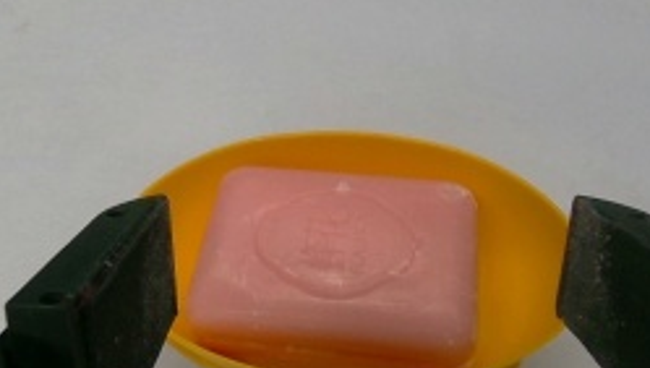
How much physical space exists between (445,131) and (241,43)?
109 mm

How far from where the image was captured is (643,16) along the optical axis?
0.875 ft

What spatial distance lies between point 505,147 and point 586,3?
0.097m

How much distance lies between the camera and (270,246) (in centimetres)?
15.4

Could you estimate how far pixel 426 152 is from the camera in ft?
0.551

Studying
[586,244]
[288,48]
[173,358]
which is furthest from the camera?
[288,48]

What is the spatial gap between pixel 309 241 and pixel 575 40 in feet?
0.589

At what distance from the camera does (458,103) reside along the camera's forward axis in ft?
0.812

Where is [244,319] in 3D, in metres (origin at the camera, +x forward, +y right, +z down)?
(0.145, -0.021, 0.035)

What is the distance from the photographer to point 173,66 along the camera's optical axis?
0.274 meters

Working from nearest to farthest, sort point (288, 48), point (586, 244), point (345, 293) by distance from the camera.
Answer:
1. point (586, 244)
2. point (345, 293)
3. point (288, 48)

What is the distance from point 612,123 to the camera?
0.235 m

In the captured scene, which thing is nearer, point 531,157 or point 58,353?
point 58,353

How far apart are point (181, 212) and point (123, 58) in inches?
5.38

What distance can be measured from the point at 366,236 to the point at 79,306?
3.74 inches

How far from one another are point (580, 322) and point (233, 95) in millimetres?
196

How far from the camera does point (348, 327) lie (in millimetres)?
142

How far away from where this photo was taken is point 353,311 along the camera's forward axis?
0.143 meters

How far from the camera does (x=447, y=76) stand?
0.840ft

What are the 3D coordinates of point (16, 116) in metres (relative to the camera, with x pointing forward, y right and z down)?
(0.265, -0.144, -0.032)

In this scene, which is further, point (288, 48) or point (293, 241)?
point (288, 48)

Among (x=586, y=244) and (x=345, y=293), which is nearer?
(x=586, y=244)

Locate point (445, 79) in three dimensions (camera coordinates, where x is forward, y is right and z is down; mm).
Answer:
(255, 53, -46)
